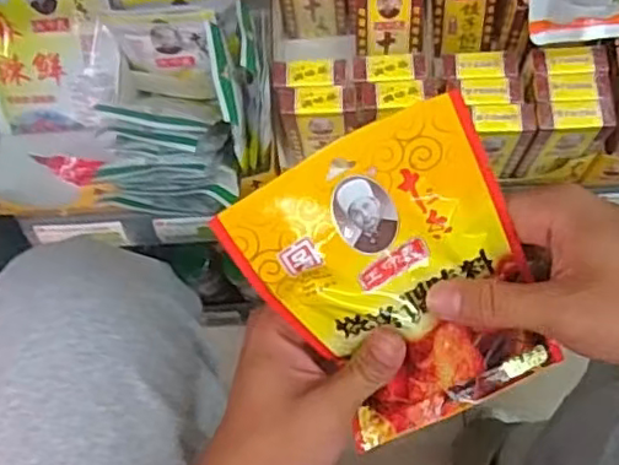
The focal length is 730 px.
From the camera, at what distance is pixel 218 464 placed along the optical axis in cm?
36.3

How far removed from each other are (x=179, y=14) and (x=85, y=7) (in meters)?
0.111

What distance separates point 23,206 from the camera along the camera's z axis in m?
0.684

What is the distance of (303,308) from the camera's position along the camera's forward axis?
34.4 centimetres

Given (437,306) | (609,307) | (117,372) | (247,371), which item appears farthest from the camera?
(117,372)

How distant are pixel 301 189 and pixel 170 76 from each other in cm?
37.8

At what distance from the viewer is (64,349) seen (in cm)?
41.1

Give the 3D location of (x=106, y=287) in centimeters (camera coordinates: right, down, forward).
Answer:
(-11.9, 3.2, 43.8)

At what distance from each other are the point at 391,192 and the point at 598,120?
0.991 feet

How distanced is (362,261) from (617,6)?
0.893 feet

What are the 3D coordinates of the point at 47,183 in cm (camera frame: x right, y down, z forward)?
(-25.9, -4.9, 73.7)

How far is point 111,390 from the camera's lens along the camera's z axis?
411 mm

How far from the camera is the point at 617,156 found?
60.6 centimetres

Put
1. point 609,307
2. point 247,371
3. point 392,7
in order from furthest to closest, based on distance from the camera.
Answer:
point 392,7
point 247,371
point 609,307

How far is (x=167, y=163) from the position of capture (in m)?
0.580

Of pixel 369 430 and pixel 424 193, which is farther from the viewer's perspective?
pixel 369 430

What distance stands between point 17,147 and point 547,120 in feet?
1.622

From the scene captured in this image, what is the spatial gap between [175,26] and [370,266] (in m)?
0.350

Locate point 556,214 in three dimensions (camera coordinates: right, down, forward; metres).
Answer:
(0.110, -0.008, 0.323)

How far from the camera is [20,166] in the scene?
72.8 centimetres

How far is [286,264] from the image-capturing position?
0.325 meters

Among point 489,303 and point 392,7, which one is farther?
point 392,7
